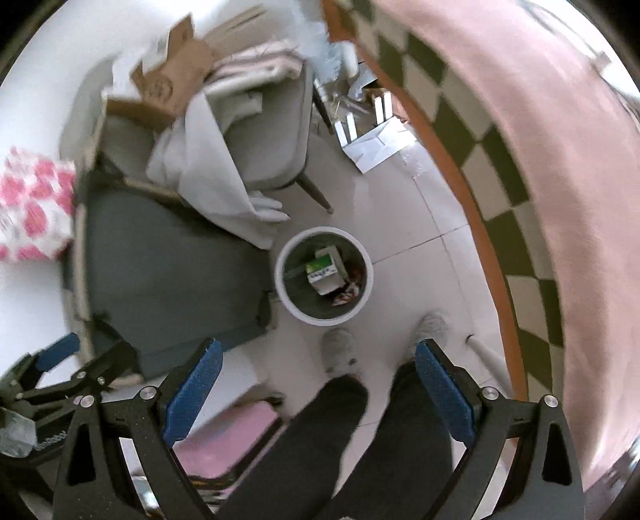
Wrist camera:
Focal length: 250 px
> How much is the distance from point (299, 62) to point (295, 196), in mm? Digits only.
557
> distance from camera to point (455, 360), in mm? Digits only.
790
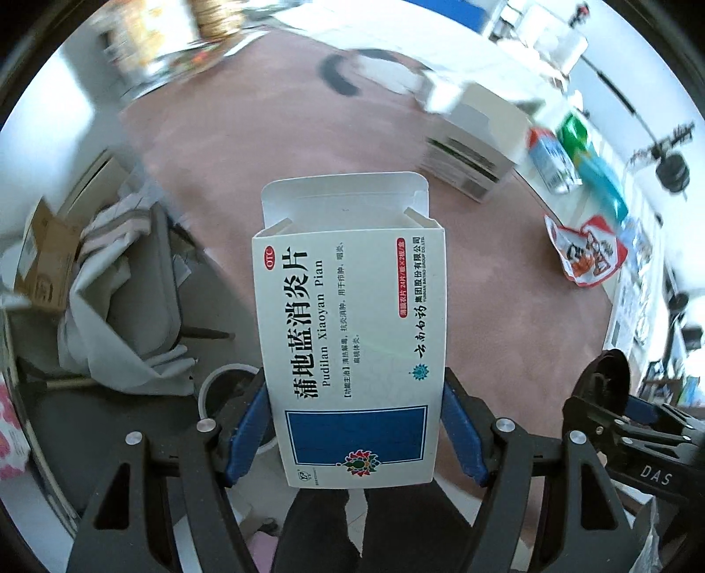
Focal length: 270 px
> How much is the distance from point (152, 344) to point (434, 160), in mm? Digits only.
637
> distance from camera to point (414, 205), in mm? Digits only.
128
